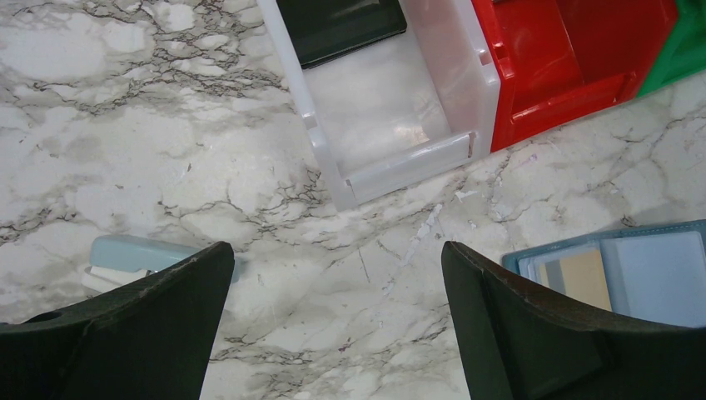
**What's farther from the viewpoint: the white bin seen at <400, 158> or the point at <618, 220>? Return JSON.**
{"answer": "point at <618, 220>"}

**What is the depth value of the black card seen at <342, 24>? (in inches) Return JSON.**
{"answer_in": 10.9}

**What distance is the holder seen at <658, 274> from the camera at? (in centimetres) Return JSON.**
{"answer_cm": 27.3}

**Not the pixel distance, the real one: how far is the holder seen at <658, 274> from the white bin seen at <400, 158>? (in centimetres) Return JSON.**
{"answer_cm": 22.1}

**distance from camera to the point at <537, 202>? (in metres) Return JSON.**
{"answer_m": 0.299}

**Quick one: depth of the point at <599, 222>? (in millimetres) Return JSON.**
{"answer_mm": 302}

